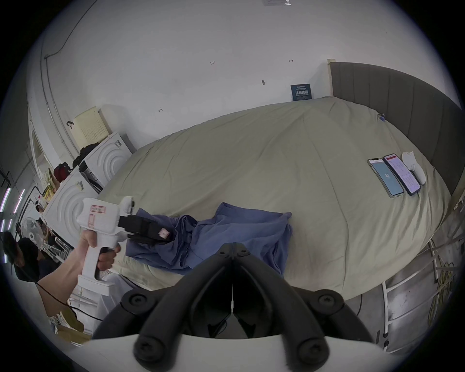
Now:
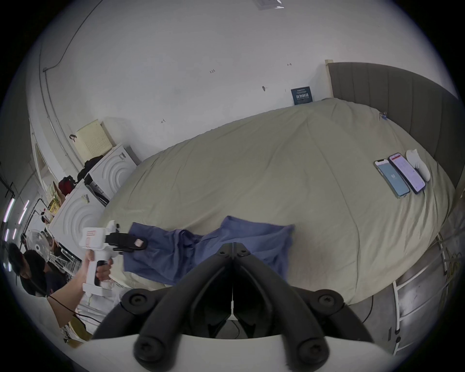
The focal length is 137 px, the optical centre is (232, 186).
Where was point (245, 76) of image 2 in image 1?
[245, 69]
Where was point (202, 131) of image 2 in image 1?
[199, 121]
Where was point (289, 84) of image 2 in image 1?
[288, 80]
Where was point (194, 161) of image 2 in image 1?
[188, 150]
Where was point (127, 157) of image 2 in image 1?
[122, 145]
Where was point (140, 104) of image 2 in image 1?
[138, 92]
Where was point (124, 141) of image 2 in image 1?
[120, 129]
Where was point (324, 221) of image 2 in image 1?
[312, 213]
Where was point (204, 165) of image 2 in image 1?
[197, 154]
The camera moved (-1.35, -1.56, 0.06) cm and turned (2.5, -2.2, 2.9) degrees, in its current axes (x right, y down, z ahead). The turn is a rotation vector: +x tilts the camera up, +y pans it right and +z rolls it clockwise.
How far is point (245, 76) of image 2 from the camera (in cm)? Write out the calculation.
In image 1: (245, 69)
Lens distortion: too large to triangulate
Depth ≈ 86.6 cm
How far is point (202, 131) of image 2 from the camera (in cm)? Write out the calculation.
In image 1: (199, 121)
Lens distortion: too large to triangulate
Depth ≈ 121.4 cm
